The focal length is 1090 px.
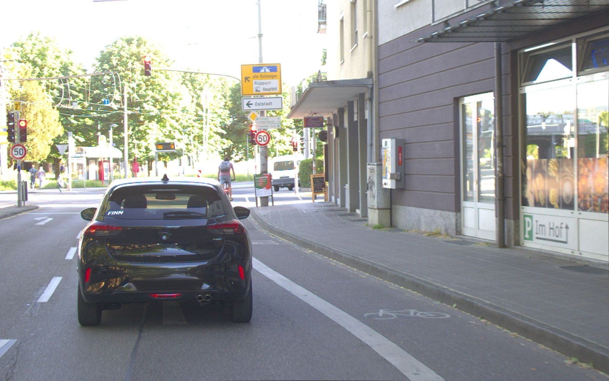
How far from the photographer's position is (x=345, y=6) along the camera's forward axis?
118 ft

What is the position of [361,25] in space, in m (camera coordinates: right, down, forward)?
(1.63, -4.43, 30.03)

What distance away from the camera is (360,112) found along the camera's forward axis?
31.1 meters

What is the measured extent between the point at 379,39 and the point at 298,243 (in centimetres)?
509

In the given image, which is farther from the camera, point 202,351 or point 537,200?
point 537,200

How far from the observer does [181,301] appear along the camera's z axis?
979 centimetres

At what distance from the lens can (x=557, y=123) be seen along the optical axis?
2325 cm

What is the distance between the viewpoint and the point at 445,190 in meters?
20.3

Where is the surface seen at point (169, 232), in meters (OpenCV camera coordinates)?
(-1.20, 0.41, 9.83)

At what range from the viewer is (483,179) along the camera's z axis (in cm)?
1840

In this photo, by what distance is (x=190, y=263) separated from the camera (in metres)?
9.88

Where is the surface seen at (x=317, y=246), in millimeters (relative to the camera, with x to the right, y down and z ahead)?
(288, 1139, 20945)

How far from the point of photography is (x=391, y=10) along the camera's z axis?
23.8 meters

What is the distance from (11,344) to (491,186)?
418 inches

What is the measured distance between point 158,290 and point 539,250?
25.5 ft

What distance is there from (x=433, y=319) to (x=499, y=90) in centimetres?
717

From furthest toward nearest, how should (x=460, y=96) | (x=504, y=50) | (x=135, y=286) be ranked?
1. (x=460, y=96)
2. (x=504, y=50)
3. (x=135, y=286)

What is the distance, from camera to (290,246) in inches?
860

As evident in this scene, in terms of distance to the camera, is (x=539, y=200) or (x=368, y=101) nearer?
(x=539, y=200)

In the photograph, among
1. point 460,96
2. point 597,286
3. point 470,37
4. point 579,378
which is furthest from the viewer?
point 460,96

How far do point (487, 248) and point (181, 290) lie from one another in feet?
28.1

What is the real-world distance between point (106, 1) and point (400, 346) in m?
33.9

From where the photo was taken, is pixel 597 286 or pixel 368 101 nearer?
pixel 597 286
